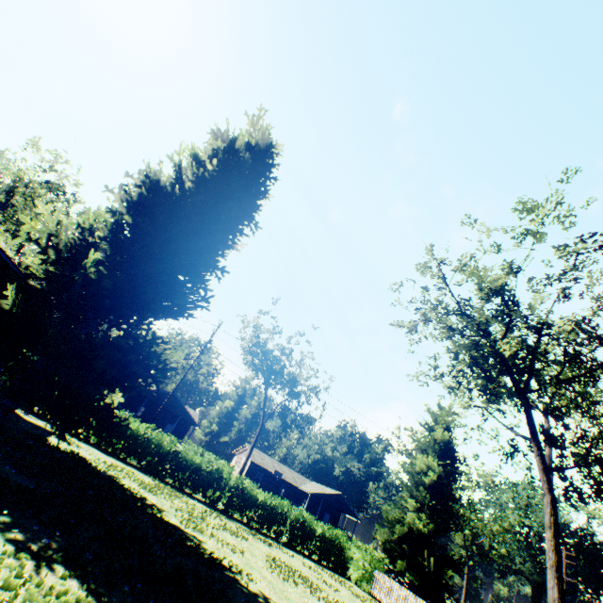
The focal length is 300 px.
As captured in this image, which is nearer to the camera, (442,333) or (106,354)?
(106,354)

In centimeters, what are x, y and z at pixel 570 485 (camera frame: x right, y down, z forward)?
(1582, 1083, 1773)

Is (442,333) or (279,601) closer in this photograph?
(279,601)

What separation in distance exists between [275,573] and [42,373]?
1196 centimetres

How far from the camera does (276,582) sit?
1083cm

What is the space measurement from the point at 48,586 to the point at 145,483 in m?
11.7

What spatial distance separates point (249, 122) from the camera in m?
17.8

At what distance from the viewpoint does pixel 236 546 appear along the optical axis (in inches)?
485

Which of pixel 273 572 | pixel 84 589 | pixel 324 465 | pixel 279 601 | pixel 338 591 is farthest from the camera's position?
pixel 324 465

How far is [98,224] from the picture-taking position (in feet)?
48.3

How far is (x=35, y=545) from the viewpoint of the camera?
5.26m

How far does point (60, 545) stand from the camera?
5.68 meters

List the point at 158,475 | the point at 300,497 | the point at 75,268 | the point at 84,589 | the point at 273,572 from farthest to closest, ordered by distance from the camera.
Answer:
the point at 300,497 → the point at 158,475 → the point at 273,572 → the point at 75,268 → the point at 84,589

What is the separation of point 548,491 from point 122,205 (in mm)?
25280

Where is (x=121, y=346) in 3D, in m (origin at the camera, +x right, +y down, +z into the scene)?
(-7.28, 1.81, 12.17)

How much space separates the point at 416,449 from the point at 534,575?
84.2 m

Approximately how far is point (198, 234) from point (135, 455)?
1400cm

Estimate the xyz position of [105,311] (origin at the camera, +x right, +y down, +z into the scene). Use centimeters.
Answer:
(-860, 44, 1327)

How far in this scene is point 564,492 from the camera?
16656 millimetres

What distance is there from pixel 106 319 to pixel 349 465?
66.9 m

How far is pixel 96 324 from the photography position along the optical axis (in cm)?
1246

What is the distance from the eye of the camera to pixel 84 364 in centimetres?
1119

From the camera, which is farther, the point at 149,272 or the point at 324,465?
the point at 324,465
